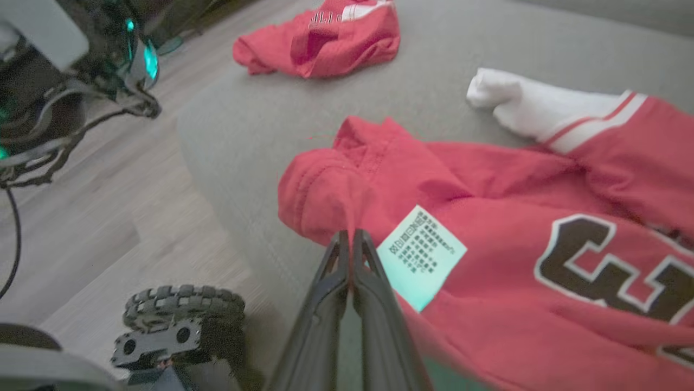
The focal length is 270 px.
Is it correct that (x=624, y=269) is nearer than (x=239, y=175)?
Yes

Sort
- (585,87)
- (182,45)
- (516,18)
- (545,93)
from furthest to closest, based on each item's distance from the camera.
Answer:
(182,45), (516,18), (585,87), (545,93)

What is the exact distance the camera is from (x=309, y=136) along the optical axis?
1.000 ft

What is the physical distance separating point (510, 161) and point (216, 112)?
39.4 centimetres

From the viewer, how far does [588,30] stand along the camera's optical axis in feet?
0.992

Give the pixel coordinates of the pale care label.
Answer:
[421, 256]

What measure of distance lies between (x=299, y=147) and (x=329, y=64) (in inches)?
4.25

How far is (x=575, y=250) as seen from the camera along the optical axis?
0.148 meters

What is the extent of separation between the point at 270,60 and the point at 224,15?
2077 millimetres

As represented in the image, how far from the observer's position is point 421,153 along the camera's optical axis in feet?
0.654

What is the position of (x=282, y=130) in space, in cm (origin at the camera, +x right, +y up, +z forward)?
(-8.0, 10.6, 32.6)

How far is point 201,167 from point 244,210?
0.120 metres

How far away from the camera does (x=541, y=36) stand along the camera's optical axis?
1.031 feet

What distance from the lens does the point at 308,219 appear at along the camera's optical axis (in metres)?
0.147

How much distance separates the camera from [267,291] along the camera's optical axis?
0.797 feet

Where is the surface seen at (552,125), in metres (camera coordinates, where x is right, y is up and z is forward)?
(0.152, 0.068, 0.194)

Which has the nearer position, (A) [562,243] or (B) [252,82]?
(A) [562,243]

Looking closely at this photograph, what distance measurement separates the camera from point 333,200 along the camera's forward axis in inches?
5.30
